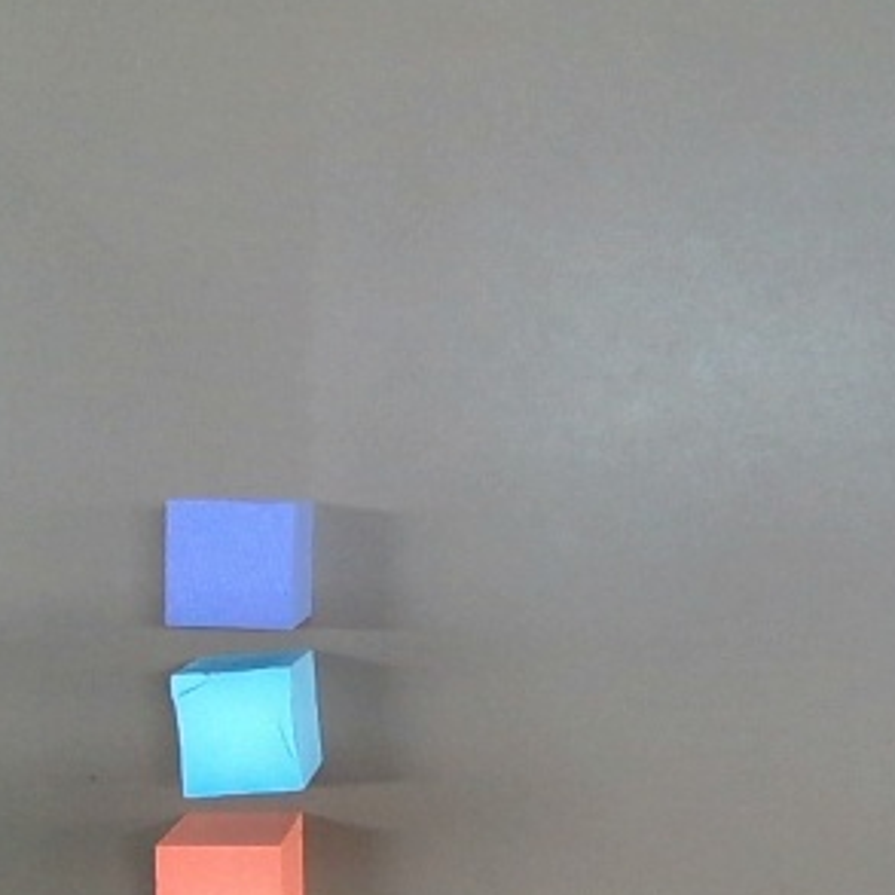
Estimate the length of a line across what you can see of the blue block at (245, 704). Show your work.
Actual size ~ 6.8 cm
Edges: (241, 653), (253, 793)
Size in the image = sqrt((253 - 241)**2 + (793 - 653)**2) = 141 px
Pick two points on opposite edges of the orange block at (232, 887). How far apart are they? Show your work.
Actual size ~ 7.2 cm
Edges: (157, 887), (303, 887)
Size in the image = 303 - 157 = 146 px
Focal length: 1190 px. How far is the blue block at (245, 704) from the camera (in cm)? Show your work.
Depth = focal length * actual size / size in the image = 1190 * 6.8 / 141 = 57.4 cm
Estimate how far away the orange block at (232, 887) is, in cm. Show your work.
Depth = focal length * actual size / size in the image = 1190 * 7.2 / 146 = 58.7 cm
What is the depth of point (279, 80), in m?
0.590
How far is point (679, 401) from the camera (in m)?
0.614
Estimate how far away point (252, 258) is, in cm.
60.0
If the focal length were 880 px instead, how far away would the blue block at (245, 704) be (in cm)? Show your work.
Depth = focal length * actual size / size in the image = 880 * 6.8 / 141 = 42.4 cm
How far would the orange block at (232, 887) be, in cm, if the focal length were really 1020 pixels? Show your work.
Depth = focal length * actual size / size in the image = 1020 * 7.2 / 146 = 50.3 cm
